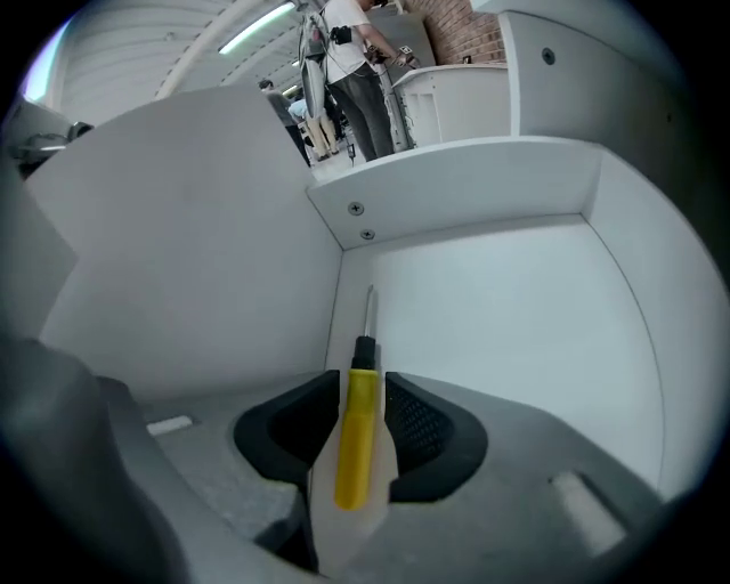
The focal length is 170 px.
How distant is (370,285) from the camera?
0.169 meters

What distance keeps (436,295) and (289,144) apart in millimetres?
186

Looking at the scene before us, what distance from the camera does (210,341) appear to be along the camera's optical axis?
7.2 cm

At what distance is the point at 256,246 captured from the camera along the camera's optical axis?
10.1 centimetres

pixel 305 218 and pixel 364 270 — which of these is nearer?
pixel 305 218

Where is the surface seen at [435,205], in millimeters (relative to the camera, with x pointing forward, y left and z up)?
(139, -67, 75)

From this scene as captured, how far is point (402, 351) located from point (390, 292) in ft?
0.178

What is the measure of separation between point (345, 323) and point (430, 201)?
5.42 inches

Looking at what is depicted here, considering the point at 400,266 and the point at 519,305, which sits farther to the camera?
the point at 400,266

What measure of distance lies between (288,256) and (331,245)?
0.061 meters

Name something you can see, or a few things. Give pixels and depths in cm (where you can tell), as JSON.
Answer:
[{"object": "white drawer", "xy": [502, 308], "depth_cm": 11.3}, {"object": "screwdriver", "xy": [358, 394]}]

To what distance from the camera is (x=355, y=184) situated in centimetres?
13.1

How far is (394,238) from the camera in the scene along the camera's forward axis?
0.587 feet

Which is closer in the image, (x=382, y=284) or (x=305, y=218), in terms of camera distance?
(x=305, y=218)

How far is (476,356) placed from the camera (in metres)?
0.108

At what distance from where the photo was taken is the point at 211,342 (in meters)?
0.073

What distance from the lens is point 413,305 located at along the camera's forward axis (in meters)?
0.145

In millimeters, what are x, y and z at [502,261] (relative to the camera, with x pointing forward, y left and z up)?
(125, -124, 24)
